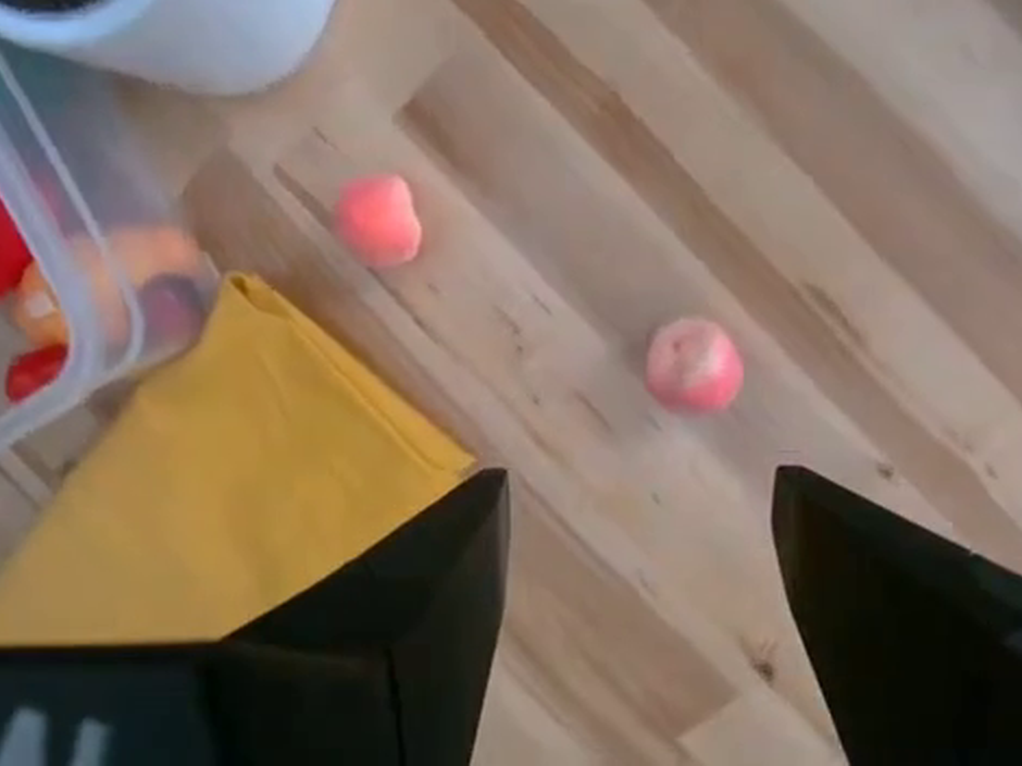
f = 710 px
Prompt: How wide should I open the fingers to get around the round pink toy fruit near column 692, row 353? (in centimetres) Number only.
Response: 3.0

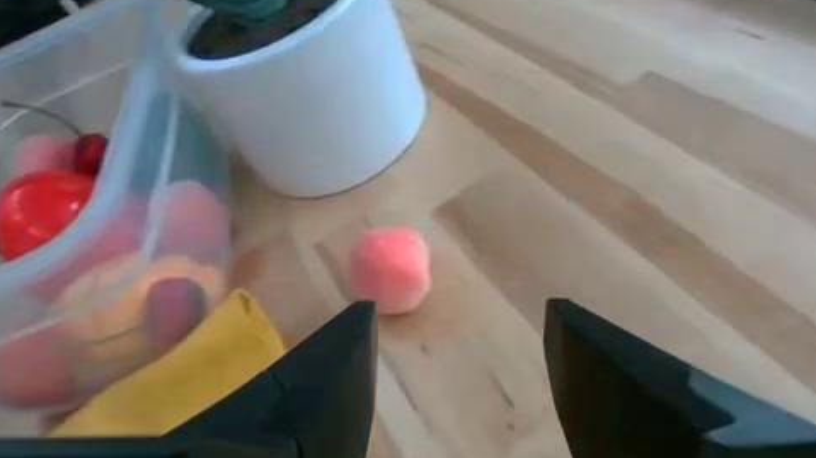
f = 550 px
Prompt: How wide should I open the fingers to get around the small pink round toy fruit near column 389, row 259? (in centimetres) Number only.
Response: 2.9

